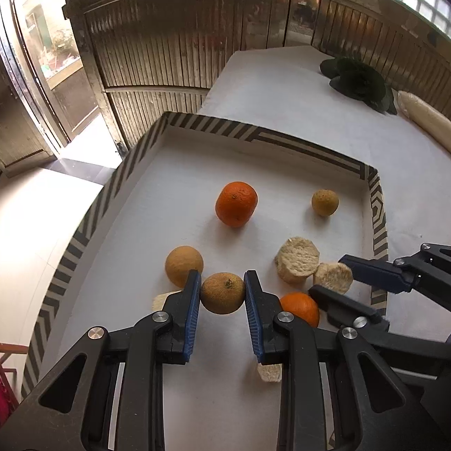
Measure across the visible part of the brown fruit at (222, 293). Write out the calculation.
Real span: about 2.2 cm
Edges: (222, 272), (222, 314)
Span in pixels = 314 - 272 = 42 px
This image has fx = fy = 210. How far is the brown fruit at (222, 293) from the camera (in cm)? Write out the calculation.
Distance from the camera = focal length * real span / span in pixels = 210 * 2.2 / 42 = 11.0 cm
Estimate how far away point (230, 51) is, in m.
0.494
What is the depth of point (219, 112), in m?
0.251
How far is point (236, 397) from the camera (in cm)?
11.2
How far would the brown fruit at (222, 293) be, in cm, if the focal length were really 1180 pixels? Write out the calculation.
Distance from the camera = focal length * real span / span in pixels = 1180 * 2.2 / 42 = 61.8 cm
